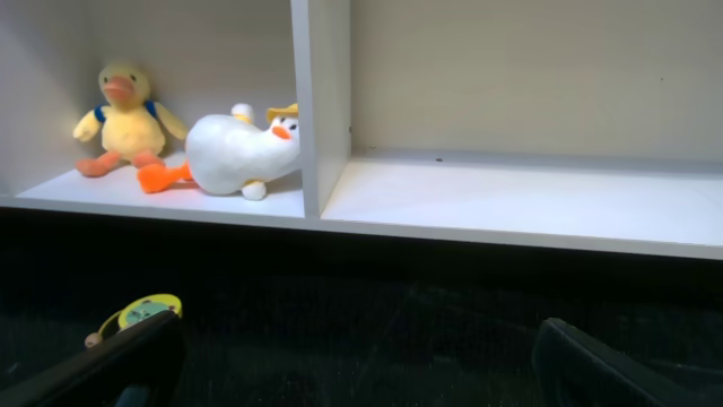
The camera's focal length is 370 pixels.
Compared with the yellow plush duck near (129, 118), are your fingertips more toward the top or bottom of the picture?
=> The fingertips are closer to the bottom edge than the yellow plush duck near (129, 118).
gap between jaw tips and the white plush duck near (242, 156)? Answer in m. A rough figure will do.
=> The fingertips are 0.27 m from the white plush duck near (242, 156).
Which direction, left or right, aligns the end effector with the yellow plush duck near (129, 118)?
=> Hmm, left.
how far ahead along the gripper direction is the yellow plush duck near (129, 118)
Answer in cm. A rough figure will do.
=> It's 34 cm.
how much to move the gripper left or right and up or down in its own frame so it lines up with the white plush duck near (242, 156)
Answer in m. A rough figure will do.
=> In gripper coordinates, pointing the fingers straight at the white plush duck near (242, 156) calls for a shift of 0.11 m left and 0.05 m down.
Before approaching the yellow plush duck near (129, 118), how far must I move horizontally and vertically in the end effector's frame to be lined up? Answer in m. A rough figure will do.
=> The sideways and vertical offset from the gripper's axis to the yellow plush duck near (129, 118) is 0.27 m left and 0.04 m down.
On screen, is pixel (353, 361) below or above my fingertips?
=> In the picture, pixel (353, 361) is below the fingertips.
